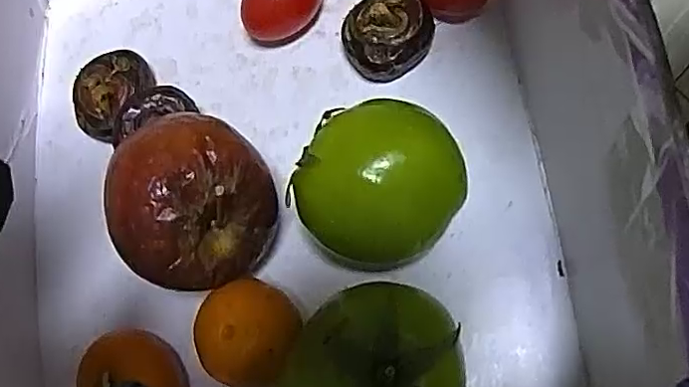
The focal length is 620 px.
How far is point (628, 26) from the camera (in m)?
0.140
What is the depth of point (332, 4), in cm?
25.6
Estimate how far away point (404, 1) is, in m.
0.234
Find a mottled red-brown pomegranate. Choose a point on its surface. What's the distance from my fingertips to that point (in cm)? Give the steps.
Where the fingertips would meet: pixel (421, 383), depth ≈ 12.9 cm
Mottled red-brown pomegranate: pixel (188, 194), depth ≈ 17.7 cm
Forward = object depth − fingertip depth = 17.7 − 12.9 = 4.8 cm
Right of the fingertips ≈ -7.0 cm
Down from the fingertips ≈ -4.3 cm
Distance = √(forward² + right² + down²) = √(4.8² + (-7.0)² + (-4.3)²) = 9.5 cm
